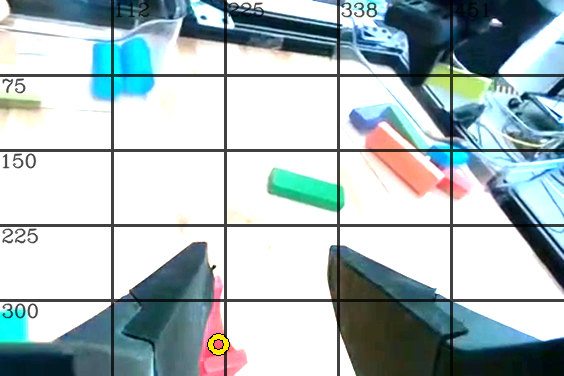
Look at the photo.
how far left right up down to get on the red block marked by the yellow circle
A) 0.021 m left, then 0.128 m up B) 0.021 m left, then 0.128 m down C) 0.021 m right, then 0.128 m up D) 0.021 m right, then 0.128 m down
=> B
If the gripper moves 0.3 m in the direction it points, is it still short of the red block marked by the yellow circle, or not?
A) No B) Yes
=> A
